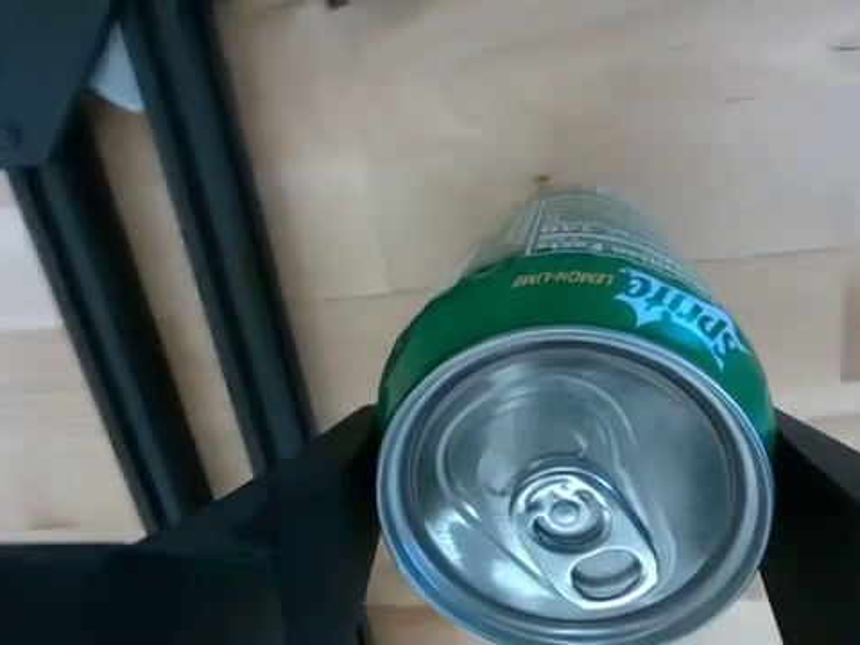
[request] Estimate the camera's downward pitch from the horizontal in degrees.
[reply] 67
